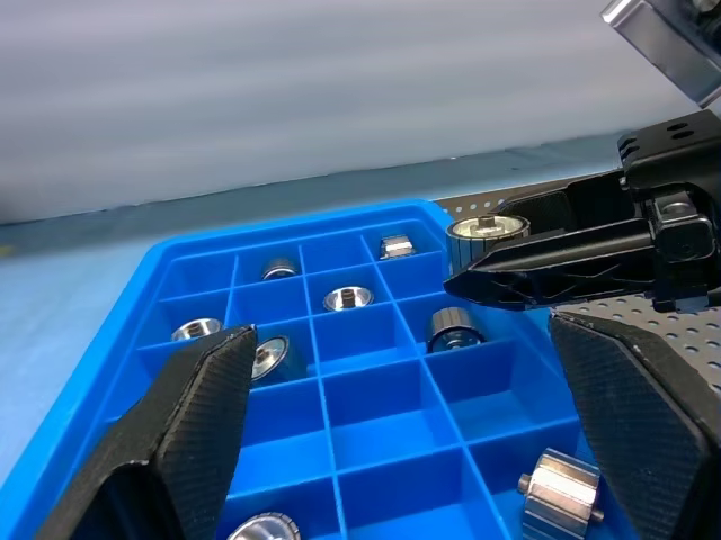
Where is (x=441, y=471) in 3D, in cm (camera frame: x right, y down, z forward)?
(3.1, 8.0, 17.9)

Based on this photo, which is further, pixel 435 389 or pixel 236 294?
pixel 236 294

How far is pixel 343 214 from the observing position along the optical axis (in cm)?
35.9

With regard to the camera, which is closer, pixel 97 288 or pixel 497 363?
pixel 497 363

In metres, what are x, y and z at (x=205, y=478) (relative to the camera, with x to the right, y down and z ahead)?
(-0.026, 0.033, 0.072)

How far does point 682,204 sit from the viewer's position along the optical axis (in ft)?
0.431

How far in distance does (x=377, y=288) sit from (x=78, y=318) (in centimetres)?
27.1

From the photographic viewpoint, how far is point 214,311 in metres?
0.304

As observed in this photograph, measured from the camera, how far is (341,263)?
0.363 m

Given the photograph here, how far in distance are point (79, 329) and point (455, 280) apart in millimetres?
333

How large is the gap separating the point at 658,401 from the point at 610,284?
0.086 meters

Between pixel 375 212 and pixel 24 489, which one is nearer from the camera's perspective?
pixel 24 489

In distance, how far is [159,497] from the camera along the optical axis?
0.061 metres

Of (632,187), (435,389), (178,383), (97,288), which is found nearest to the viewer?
(178,383)

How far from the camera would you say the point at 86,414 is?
185 millimetres

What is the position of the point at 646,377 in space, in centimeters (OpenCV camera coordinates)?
(4.4, 1.6, 6.9)

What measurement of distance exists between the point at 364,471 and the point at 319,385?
53 millimetres

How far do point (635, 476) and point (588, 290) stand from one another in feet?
0.280

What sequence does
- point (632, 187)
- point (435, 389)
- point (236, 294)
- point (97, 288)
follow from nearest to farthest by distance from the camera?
point (632, 187) → point (435, 389) → point (236, 294) → point (97, 288)

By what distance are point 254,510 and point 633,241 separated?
0.166 meters

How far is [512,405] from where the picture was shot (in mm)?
238

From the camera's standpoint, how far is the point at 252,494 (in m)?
0.169

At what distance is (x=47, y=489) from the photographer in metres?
0.153
